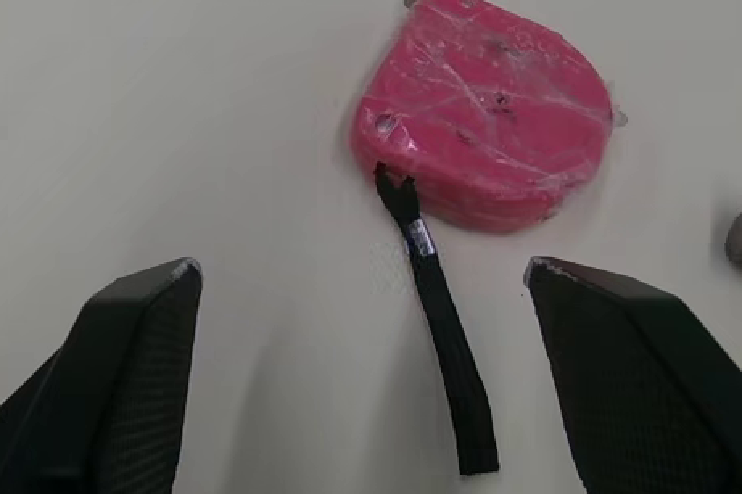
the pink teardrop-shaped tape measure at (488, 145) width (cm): 5.7
